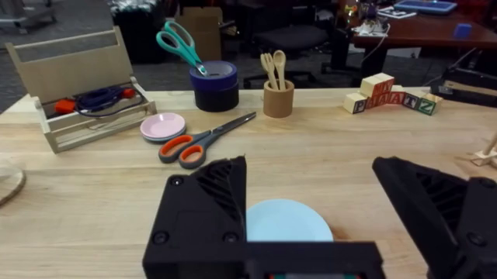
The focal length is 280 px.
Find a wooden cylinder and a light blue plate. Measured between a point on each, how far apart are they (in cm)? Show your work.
Wooden cylinder: pixel (278, 99), depth ≈ 53.7 cm
Light blue plate: pixel (283, 220), depth ≈ 35.3 cm
Gap across the image ≈ 18.0 cm
Depth gap = 53.7 - 35.3 = 18.4 cm
Distance = sqrt(gap across the image^2 + depth gap^2) = sqrt(18.0^2 + 18.4^2) = 25.7 cm
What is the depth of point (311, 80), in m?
2.59
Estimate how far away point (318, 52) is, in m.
3.20
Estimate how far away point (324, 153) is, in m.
0.47
